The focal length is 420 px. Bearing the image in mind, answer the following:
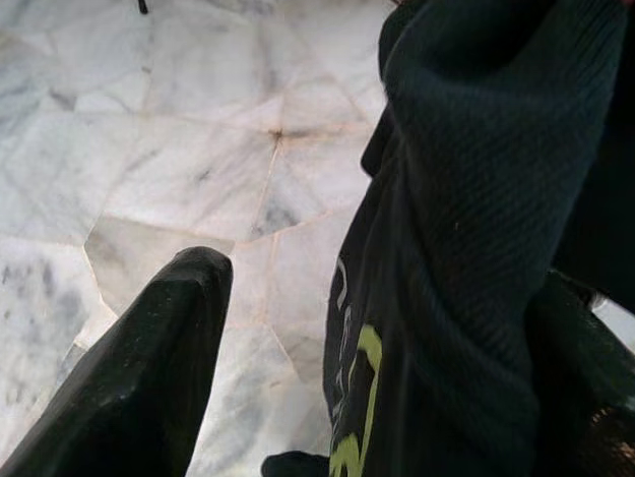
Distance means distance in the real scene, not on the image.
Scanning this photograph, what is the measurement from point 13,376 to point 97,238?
304 millimetres

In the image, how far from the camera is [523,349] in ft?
0.20

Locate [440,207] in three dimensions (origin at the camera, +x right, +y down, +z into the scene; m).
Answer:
(0.018, -0.005, 0.062)

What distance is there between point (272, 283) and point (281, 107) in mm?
458

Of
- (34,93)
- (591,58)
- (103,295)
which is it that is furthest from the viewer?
(34,93)

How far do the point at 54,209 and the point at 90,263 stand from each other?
0.567 feet

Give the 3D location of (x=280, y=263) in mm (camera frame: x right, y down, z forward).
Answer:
(-77, 54, 865)

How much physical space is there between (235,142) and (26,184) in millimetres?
490

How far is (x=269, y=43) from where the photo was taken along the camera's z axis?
111.8 centimetres

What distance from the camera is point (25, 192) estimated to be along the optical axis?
3.105 feet

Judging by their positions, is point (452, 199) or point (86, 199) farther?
point (86, 199)

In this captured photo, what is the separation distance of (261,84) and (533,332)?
1.09 metres

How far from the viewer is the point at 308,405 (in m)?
0.76

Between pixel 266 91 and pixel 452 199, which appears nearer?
pixel 452 199

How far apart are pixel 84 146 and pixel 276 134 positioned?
464 millimetres

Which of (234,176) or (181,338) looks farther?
(234,176)

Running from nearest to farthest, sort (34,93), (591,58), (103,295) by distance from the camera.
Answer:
(591,58), (103,295), (34,93)

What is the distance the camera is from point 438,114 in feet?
0.20

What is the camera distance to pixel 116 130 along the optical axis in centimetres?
100.9

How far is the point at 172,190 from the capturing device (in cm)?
94.1

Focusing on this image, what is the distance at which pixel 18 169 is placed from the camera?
38.19 inches

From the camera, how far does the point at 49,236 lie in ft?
2.96

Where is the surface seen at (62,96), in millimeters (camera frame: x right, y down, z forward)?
(-654, -365, 1053)
